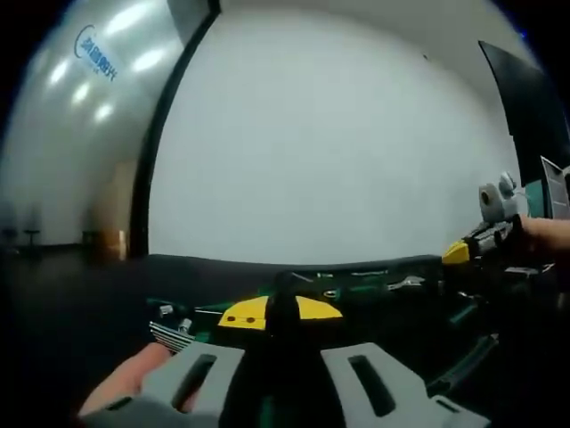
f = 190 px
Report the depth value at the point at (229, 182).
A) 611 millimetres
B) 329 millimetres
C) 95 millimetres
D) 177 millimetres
A
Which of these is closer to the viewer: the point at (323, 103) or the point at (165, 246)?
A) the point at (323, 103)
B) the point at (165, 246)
B
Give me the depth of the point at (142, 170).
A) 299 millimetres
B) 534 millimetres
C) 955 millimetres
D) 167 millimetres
B
